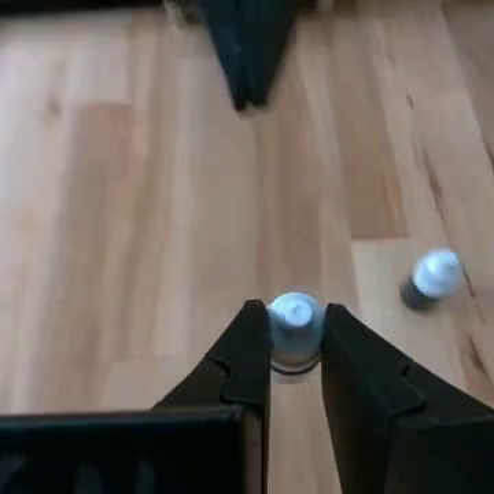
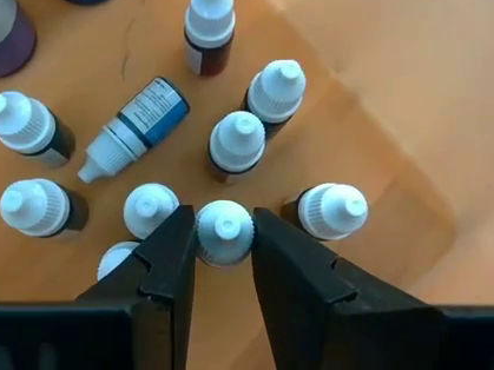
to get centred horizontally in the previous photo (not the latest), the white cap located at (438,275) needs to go left.
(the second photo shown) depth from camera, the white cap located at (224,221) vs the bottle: closer
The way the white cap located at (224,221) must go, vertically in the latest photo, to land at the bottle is up.
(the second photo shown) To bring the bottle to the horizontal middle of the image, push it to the right.
